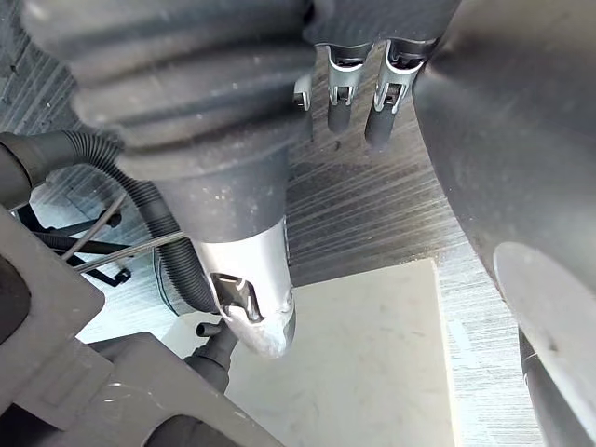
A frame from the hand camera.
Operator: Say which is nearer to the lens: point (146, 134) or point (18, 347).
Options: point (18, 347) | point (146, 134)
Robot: point (146, 134)
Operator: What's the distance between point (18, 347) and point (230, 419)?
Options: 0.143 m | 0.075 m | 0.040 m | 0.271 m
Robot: 0.143 m
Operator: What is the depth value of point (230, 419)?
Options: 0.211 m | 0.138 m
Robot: 0.211 m
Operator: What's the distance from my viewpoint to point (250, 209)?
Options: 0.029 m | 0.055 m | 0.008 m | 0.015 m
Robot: 0.055 m
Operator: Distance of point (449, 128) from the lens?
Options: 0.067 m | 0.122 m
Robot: 0.067 m
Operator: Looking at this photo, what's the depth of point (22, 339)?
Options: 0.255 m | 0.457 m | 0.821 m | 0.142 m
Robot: 0.142 m
